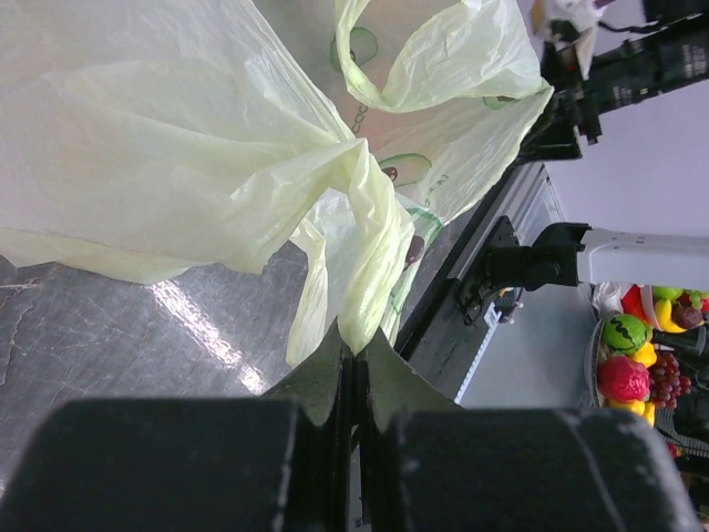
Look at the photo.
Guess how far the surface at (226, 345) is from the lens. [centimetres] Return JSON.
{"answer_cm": 37.7}
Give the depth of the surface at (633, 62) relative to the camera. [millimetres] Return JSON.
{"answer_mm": 395}
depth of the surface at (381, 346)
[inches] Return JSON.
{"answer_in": 4.4}
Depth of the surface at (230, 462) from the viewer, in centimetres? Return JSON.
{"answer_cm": 3.1}
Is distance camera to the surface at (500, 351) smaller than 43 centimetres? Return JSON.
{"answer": false}
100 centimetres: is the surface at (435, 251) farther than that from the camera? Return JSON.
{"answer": false}
